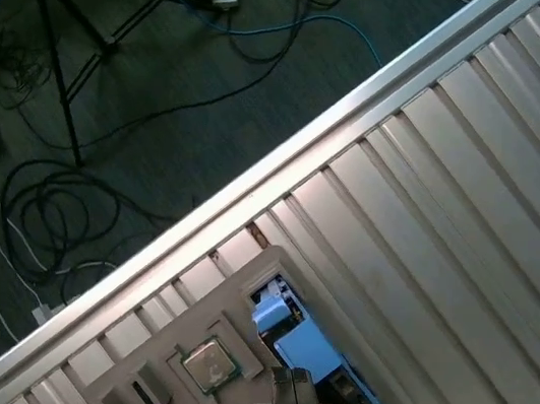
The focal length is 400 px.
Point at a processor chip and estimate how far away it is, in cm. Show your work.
Position in the image: (210, 363)
Edges: (197, 348), (223, 383)
Span in the image = √((223 − 197)² + (383 − 348)²) = 44 px
Actual span ≈ 3.5 cm
Distance from the camera = focal length × actual span ÷ span in the image = 400 × 3.5 ÷ 44 = 31.8 cm
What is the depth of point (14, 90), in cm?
118.6
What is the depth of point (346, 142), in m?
0.344
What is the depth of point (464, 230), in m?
0.344
